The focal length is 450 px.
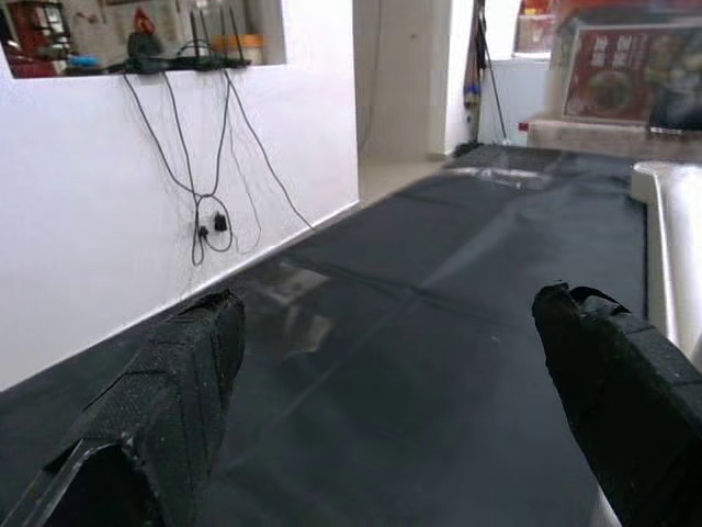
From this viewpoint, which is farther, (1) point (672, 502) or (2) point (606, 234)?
(2) point (606, 234)

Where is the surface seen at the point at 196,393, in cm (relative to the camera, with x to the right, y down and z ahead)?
(-2.6, 2.3, 7.3)

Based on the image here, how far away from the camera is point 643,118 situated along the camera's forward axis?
968mm

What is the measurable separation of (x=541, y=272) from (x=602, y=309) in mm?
288

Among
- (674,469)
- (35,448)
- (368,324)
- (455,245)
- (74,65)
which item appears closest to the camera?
(674,469)

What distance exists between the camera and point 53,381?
24.6 cm

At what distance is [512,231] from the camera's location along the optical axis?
1.419 ft

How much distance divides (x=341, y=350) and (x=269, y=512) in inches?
4.24

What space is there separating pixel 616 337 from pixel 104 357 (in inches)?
10.92

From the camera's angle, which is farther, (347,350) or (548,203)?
(548,203)

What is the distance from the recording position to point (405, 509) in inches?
6.89

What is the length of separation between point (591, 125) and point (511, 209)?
2.260ft

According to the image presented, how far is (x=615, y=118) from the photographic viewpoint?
0.997 meters

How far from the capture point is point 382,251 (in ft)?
1.290

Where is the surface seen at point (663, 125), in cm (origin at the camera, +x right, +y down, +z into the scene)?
(65.6, -28.3, 93.2)

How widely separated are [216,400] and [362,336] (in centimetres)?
20.3

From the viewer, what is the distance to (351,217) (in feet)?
1.537

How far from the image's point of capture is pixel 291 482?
0.187m

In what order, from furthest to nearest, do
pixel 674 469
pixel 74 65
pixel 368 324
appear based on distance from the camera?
pixel 74 65
pixel 368 324
pixel 674 469

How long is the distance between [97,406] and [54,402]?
0.715 feet

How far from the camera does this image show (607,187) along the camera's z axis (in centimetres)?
55.3

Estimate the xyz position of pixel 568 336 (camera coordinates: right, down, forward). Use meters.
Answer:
(0.043, 0.015, 0.087)

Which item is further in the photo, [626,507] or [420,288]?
[420,288]
